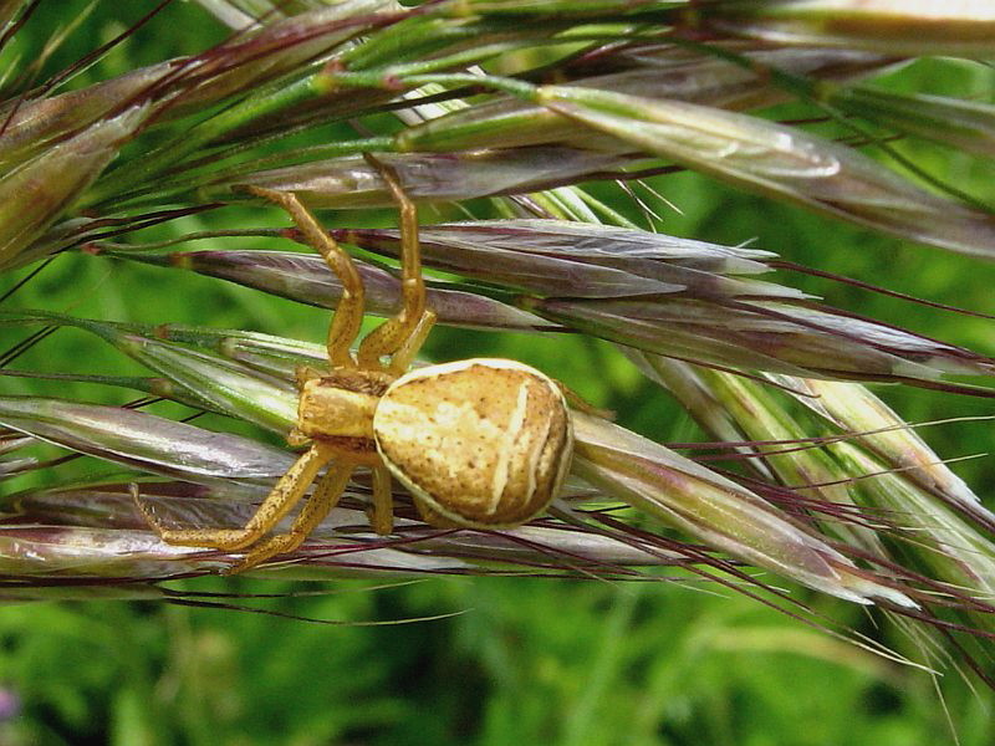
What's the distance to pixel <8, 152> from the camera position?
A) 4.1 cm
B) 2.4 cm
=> A
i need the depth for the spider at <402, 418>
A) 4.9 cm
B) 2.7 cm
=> A
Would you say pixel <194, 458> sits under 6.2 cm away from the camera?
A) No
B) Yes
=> B
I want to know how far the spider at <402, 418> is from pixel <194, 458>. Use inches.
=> 0.3 in
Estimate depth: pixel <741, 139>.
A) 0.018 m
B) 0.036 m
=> B
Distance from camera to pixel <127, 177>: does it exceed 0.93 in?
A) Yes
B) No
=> A
